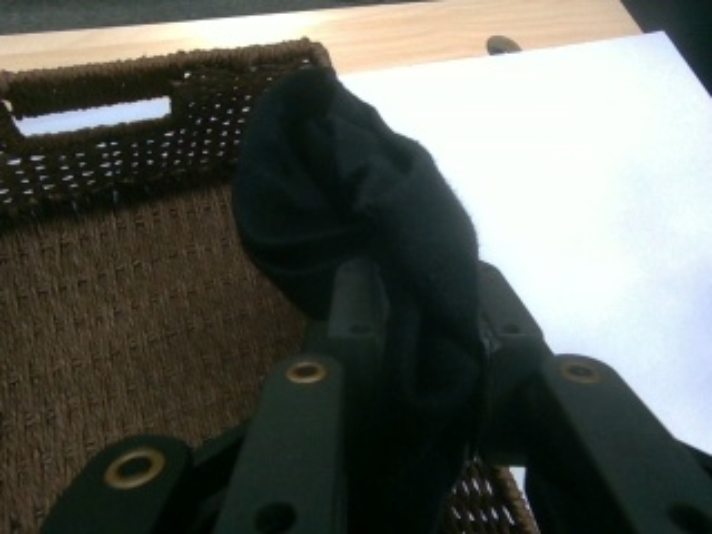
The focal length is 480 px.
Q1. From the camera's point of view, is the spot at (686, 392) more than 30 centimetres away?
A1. yes

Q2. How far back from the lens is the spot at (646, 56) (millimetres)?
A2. roughly 594 millimetres

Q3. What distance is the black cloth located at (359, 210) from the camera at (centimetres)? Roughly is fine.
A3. roughly 10 centimetres

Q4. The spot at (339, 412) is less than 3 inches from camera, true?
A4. yes

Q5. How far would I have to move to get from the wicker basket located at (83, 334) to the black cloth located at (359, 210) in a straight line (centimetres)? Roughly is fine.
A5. roughly 28 centimetres

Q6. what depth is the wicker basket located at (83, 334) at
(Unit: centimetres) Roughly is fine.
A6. roughly 30 centimetres

